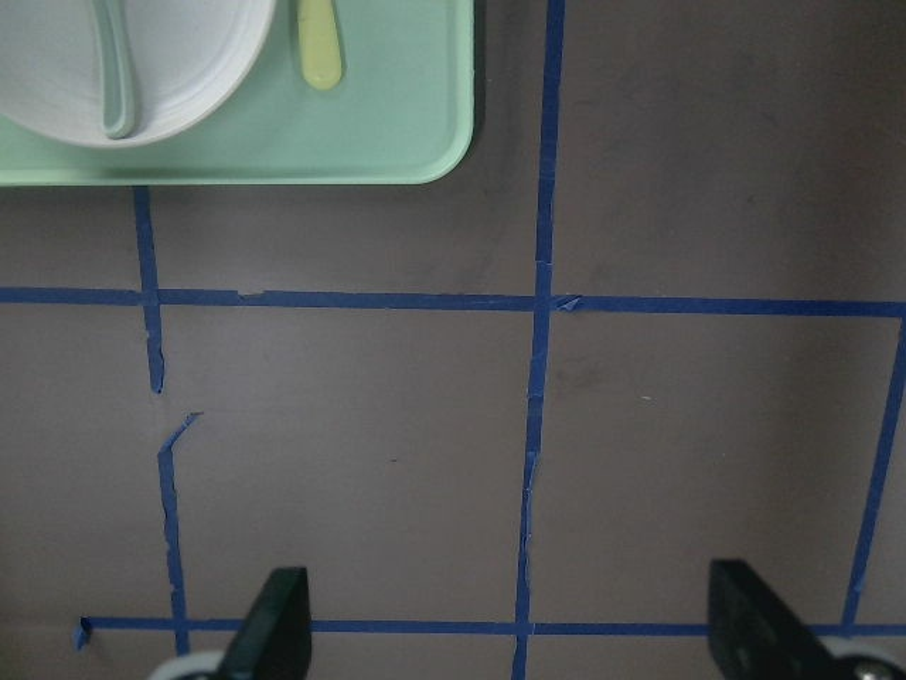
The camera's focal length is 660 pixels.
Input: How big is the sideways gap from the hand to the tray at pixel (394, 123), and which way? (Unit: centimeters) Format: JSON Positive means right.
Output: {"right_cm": -5.0}
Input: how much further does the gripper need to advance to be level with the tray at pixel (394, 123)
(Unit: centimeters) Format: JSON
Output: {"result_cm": 23.7}
